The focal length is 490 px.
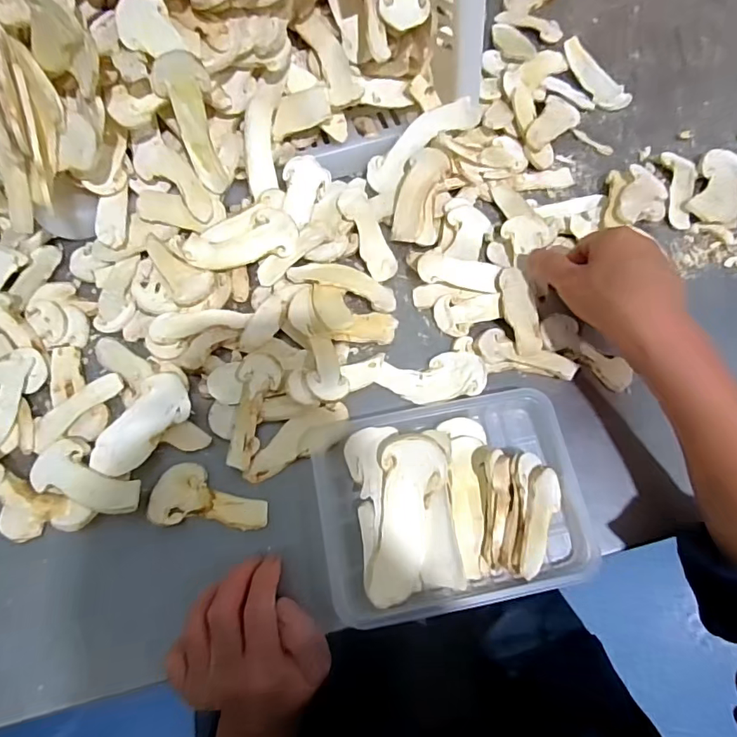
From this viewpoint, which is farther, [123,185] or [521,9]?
[521,9]

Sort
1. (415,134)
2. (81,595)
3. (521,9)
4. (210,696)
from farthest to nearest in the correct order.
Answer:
1. (521,9)
2. (415,134)
3. (81,595)
4. (210,696)

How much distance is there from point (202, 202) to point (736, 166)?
48.3 centimetres

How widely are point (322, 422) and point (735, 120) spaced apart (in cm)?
49.6

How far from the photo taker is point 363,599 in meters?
0.325

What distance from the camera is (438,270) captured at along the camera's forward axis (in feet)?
1.323

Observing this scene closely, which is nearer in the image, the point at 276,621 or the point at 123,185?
the point at 276,621

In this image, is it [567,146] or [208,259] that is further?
[567,146]

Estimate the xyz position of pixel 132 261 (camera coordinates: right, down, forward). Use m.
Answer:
(-0.204, -0.093, 0.426)

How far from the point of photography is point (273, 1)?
377 millimetres

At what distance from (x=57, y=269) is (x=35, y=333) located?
71mm

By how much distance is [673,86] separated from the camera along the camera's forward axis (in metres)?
0.501

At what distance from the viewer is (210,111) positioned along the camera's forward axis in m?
0.408

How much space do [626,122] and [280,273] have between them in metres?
0.374

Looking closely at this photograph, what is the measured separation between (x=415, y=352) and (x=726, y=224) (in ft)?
0.977

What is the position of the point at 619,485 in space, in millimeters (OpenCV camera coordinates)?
(185, 86, 360)

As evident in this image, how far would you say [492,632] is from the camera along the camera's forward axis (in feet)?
1.545

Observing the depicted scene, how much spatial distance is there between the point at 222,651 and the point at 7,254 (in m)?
0.365

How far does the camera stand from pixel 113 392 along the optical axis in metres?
0.383

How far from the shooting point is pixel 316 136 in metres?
0.446

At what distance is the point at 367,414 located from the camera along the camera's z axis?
38.0 cm

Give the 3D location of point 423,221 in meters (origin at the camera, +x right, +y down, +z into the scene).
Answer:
(0.047, -0.127, 0.421)

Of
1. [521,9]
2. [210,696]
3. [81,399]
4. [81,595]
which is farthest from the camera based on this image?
[521,9]
